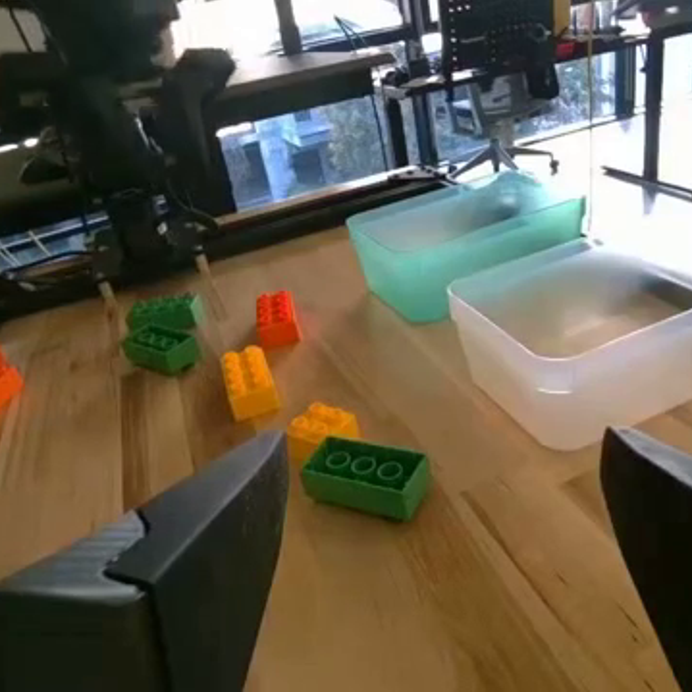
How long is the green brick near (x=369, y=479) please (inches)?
approximately 2.6 in

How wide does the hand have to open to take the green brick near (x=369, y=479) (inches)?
approximately 1.4 in

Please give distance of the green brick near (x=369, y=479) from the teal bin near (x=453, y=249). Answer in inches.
approximately 8.9 in

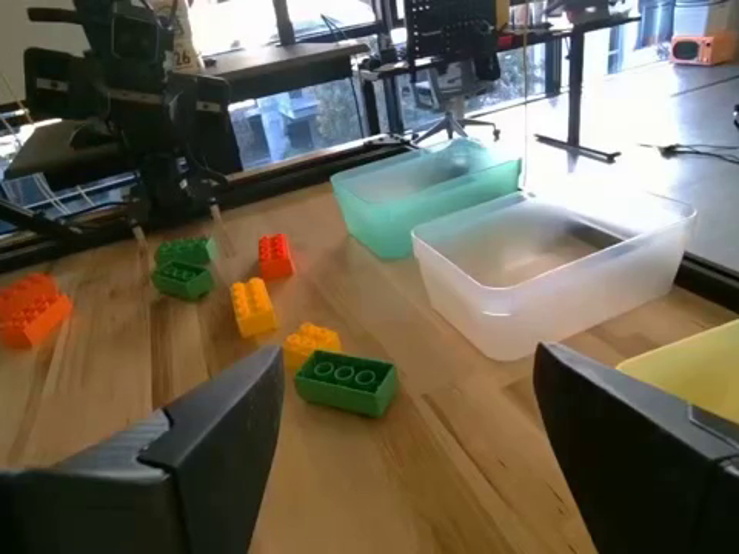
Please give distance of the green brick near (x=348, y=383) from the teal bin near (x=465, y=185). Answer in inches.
approximately 10.7 in

